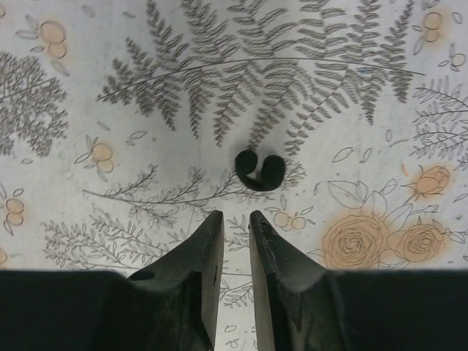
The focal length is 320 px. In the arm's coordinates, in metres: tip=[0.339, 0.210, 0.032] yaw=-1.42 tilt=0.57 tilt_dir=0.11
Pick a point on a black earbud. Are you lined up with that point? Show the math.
Black earbud: pixel (273, 172)
Spot straight below the gripper: (235, 196)
Error right in the image: about 0.021 m
Error up in the image: about 0.014 m
Image right, in the arm's axes = (cos(yaw), sin(yaw)) = (cos(-1.42), sin(-1.42)) = (0.150, -0.989)
Image up, in the arm's axes = (-sin(yaw), cos(yaw)) = (0.989, 0.150)
Move = error right * image right + error up * image up = 0.021 * (0.150, -0.989) + 0.014 * (0.989, 0.150) = (0.017, -0.019) m
Goal = tip + move = (0.339, 0.210) + (0.017, -0.019) = (0.356, 0.191) m
Distance to move = sqrt(0.017^2 + (-0.019)^2) = 0.025 m
Lined up (within 0.02 m)? 0.025 >= 0.02, so no
